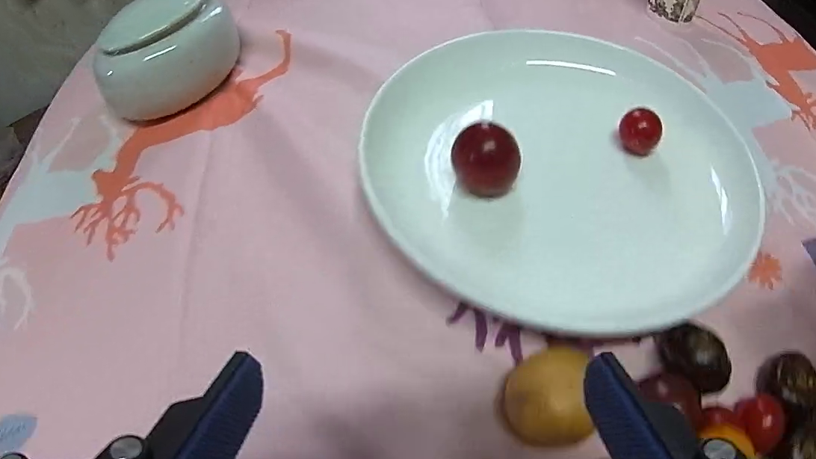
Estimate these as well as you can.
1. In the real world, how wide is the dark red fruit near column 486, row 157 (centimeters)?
Around 4.0 centimeters, I'd say.
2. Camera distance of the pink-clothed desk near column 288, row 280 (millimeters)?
I'd say 245 millimeters.
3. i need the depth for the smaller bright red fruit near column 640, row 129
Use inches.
Estimated at 10.7 inches.
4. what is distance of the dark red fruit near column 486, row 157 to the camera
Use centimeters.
I'd say 24.7 centimeters.
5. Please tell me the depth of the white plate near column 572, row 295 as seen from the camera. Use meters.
Its depth is about 0.227 meters.
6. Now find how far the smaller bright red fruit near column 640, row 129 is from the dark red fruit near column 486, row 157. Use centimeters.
It comes to 11.4 centimeters.
